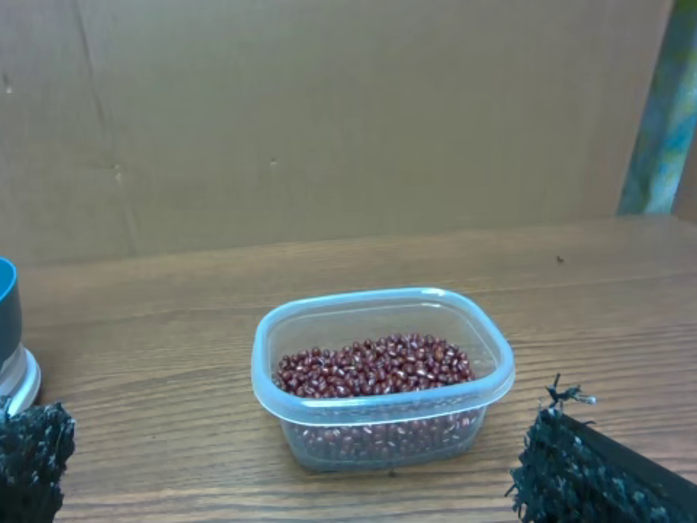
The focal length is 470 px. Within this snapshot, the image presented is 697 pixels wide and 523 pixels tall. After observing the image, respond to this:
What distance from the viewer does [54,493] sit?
8.5 centimetres

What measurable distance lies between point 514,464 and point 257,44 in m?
0.47

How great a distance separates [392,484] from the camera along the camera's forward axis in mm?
294

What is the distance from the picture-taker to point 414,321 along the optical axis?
1.193 ft

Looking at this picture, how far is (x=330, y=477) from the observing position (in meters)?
0.30

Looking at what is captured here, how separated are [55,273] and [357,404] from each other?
19.29 inches

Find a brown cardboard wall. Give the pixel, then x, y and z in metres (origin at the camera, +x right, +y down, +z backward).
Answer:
(307, 118), at (-0.050, -0.170, -0.559)

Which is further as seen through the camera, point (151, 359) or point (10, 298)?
point (151, 359)

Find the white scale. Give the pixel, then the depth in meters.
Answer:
(2, 390), 0.315 meters

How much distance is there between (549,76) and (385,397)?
1.602 feet

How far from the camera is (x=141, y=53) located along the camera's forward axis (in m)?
0.50

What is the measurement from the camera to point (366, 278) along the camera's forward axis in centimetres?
53.4

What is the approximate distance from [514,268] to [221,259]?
348 mm

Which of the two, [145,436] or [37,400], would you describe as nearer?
[145,436]

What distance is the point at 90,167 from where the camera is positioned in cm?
54.4

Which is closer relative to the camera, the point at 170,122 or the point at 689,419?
the point at 689,419

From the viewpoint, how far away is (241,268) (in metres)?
0.56

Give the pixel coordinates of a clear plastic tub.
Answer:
(379, 414)

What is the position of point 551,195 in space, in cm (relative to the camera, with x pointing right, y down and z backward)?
(26.8, -8.8, -65.6)

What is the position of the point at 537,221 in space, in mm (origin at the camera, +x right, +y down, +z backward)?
(256, -55, -671)
